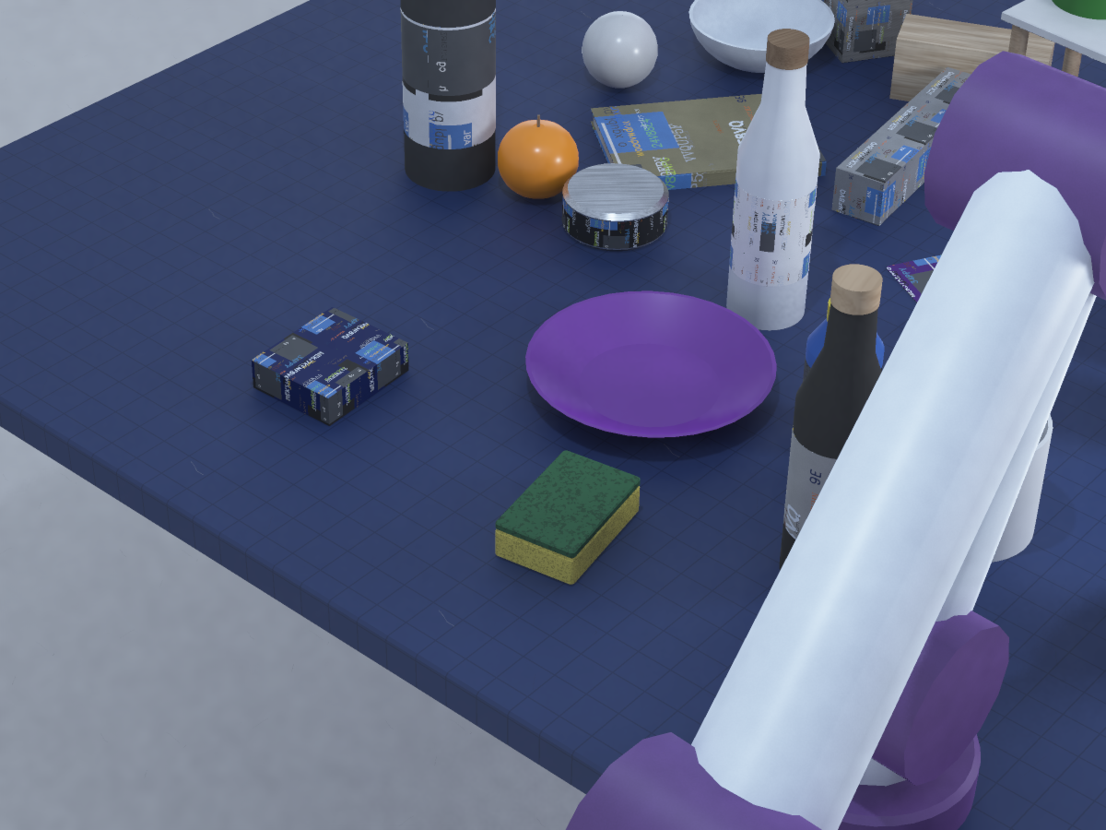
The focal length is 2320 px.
proximity winner the plate located at (x=651, y=364) vs the bowl located at (x=751, y=24): plate
line length the sponge located at (x=567, y=516) to the plate located at (x=651, y=364) (metres): 0.22
camera range to the sponge located at (x=567, y=516) (metres): 1.53
d(the surface at (x=981, y=6), the bowl located at (x=751, y=24)) (metres): 0.23
nearer of the box located at (x=330, y=365) and the surface at (x=890, y=128): box located at (x=330, y=365)
the surface at (x=1063, y=77) or the surface at (x=534, y=727) nearer camera: surface at (x=1063, y=77)
